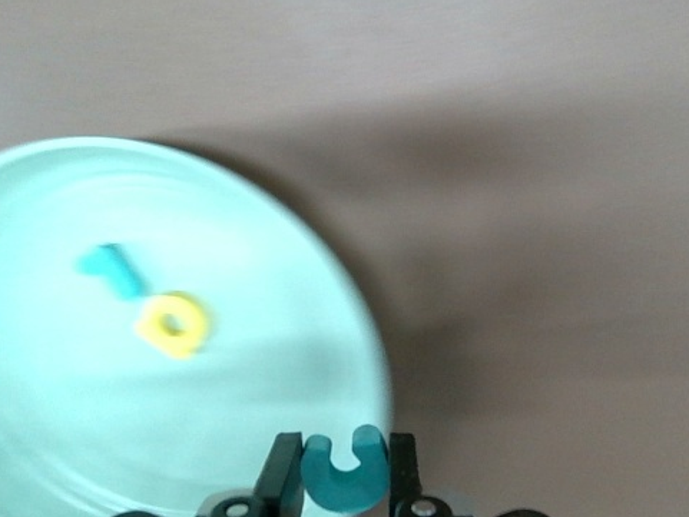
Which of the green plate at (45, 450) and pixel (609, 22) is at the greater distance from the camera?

The green plate at (45, 450)

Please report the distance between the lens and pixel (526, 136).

19.6 centimetres

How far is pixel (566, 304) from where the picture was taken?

21.2 centimetres

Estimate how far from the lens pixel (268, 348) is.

22.9 centimetres

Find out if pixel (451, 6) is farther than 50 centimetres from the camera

No

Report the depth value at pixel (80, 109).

21.7 centimetres

